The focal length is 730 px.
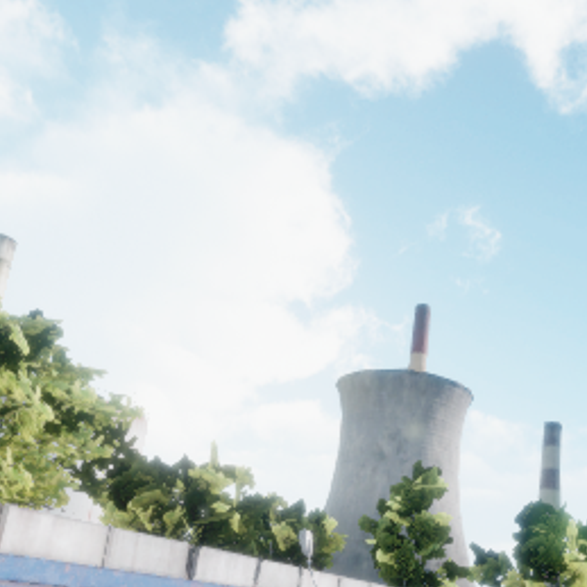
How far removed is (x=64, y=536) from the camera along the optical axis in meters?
16.8

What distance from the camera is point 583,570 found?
105 ft

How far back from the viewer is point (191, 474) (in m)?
23.8

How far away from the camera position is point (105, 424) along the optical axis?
2116cm

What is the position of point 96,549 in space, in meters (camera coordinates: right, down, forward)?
(-4.55, 6.09, 17.46)

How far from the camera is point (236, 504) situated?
77.1ft

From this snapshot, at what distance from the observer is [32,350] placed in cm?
1922

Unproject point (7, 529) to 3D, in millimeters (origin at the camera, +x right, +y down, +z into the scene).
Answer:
(-5715, 4942, 15682)

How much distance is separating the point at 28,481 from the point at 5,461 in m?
2.00

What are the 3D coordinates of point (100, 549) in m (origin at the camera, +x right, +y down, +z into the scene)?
(-4.47, 6.13, 17.57)

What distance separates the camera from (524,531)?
33.5m

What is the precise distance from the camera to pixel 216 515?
21.5 m

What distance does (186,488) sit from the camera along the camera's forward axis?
77.9 feet
